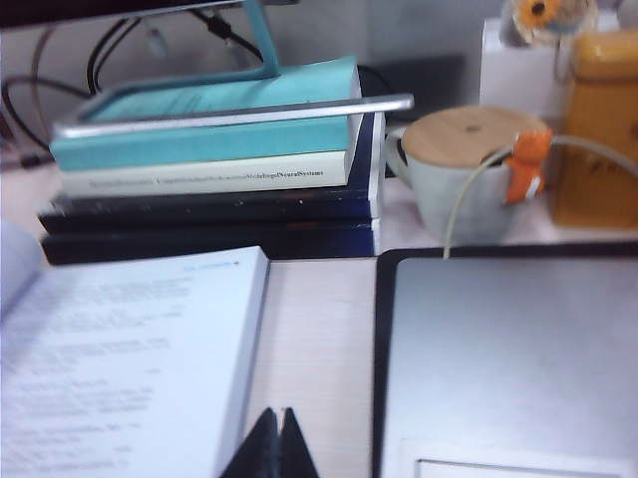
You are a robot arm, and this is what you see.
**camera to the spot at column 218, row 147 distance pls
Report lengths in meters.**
0.370 meters

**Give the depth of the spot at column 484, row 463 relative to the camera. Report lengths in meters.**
0.191 meters

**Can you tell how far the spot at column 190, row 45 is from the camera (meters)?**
0.495 meters

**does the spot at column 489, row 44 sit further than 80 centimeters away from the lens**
nope

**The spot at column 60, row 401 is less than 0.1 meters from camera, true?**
nope

